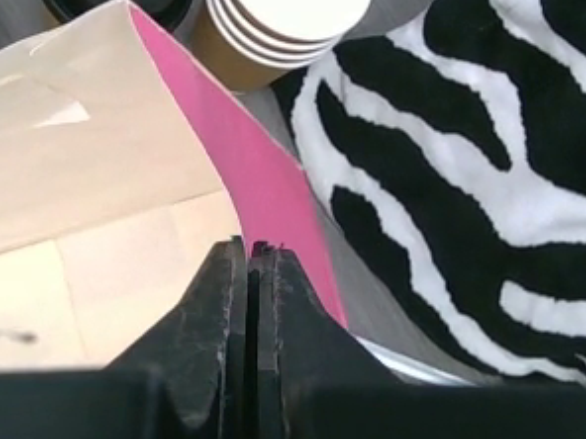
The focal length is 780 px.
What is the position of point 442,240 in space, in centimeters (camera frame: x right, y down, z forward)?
(9.8, 1.3, 51.3)

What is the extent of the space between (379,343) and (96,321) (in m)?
0.249

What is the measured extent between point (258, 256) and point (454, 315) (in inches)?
16.48

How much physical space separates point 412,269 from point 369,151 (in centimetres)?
8.5

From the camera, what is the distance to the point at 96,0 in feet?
1.304

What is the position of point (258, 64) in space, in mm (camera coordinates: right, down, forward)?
(-21, -92, 456)

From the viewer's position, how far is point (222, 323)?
0.101m

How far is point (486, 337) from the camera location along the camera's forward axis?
0.532 metres

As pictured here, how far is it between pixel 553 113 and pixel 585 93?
0.82 inches

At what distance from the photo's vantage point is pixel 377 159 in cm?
52.3

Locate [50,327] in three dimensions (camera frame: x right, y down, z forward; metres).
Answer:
(-0.111, 0.049, 0.355)

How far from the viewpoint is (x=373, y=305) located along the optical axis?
54.7 cm

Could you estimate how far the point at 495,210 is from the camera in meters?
0.478

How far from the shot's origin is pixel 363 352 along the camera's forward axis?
0.093m

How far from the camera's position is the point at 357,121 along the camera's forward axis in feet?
1.741

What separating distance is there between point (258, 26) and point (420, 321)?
0.246m

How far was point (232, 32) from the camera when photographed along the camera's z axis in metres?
0.431
